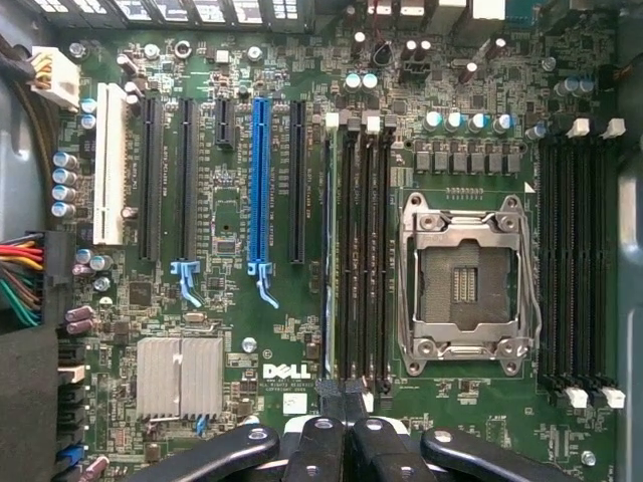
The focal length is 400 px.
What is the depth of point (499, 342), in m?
0.223
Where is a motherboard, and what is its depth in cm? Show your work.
Pixel: (338, 203)
Opposite edges: (76, 240), (614, 242)
Apparent size = √((614 − 76)² + (242 − 240)²) = 538 px
Physical size ≈ 31.0 cm
Depth = focal length × physical size ÷ apparent size = 400 × 31.0 ÷ 538 = 23.0 cm
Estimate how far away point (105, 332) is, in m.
0.221
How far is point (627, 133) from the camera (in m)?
0.226
